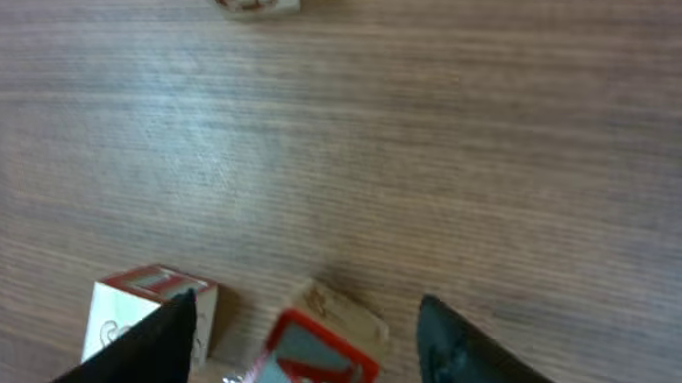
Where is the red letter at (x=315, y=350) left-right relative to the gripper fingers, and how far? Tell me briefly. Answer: Approximately 0.3 centimetres to the right.
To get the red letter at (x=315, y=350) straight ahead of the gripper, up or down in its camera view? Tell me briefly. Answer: Looks like down.
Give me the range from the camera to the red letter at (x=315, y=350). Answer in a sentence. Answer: That's 10.0 centimetres.
